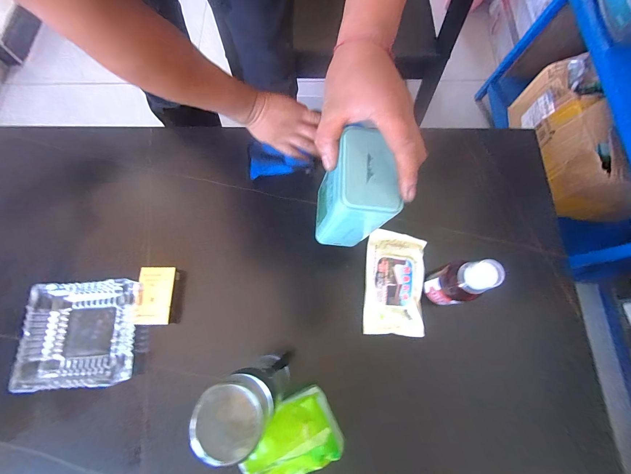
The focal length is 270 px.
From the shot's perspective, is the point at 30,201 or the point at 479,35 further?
the point at 479,35

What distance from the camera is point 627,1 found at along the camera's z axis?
62.7 cm

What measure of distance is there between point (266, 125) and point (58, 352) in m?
0.49

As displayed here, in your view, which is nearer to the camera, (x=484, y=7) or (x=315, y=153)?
(x=315, y=153)

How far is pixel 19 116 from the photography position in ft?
3.74

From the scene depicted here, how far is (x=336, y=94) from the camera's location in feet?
0.84

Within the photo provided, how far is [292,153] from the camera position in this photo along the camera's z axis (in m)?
0.50

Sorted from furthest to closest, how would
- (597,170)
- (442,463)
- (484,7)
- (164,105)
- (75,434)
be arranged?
(484,7), (597,170), (164,105), (442,463), (75,434)

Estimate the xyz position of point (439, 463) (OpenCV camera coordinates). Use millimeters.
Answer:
(237, 430, 520)

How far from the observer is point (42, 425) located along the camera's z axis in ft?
1.32

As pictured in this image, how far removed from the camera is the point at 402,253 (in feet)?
1.45

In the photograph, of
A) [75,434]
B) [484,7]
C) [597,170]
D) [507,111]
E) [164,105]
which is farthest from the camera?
[484,7]

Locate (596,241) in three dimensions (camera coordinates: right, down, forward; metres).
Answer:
(0.826, 0.013, 0.802)

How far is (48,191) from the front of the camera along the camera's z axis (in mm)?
570

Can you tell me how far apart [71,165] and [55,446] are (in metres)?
0.53

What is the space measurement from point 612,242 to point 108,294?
1192 mm

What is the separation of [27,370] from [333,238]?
48.3 cm

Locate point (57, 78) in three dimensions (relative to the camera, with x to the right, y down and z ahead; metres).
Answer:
(-1.159, -0.712, 1.227)

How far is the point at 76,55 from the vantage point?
1242 mm

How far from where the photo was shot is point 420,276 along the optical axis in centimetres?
43.8

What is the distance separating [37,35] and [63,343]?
1547mm

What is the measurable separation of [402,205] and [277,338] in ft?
2.00

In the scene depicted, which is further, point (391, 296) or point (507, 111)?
point (507, 111)
